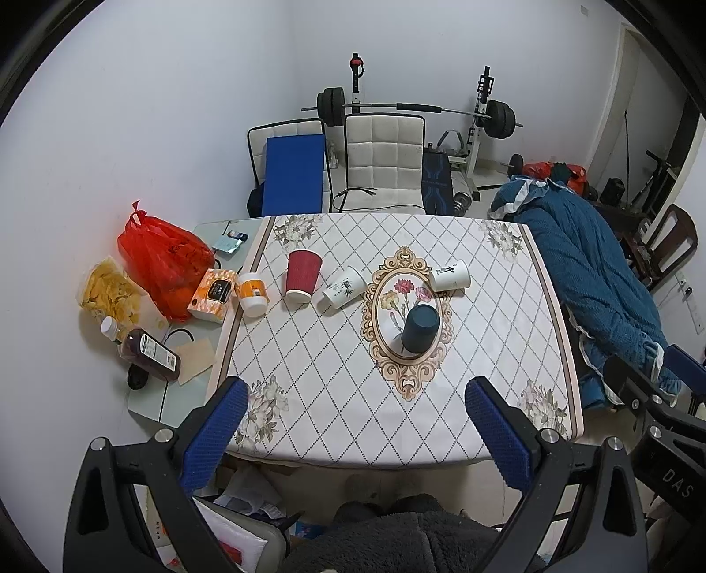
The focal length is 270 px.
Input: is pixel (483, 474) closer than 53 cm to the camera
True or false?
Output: False
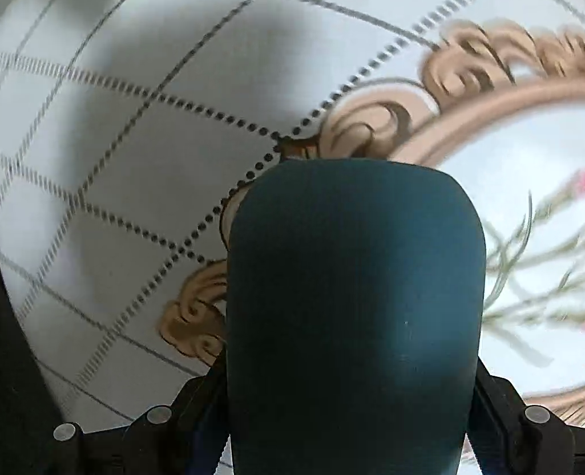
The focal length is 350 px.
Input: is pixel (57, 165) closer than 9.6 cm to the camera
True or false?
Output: False
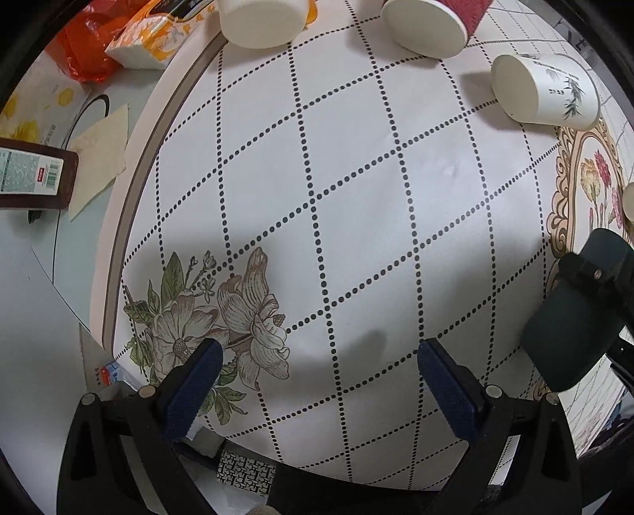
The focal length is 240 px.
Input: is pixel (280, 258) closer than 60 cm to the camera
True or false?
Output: True
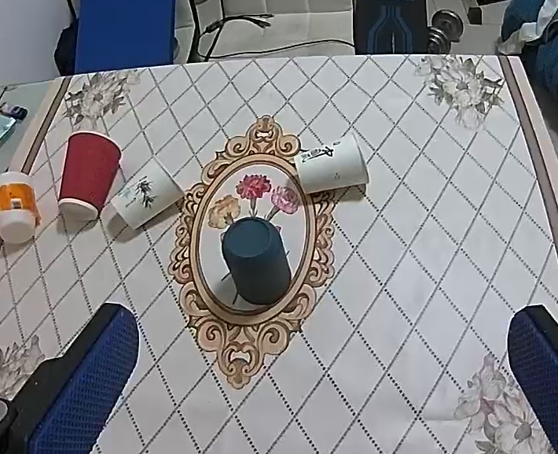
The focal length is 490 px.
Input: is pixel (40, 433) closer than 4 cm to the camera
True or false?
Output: False
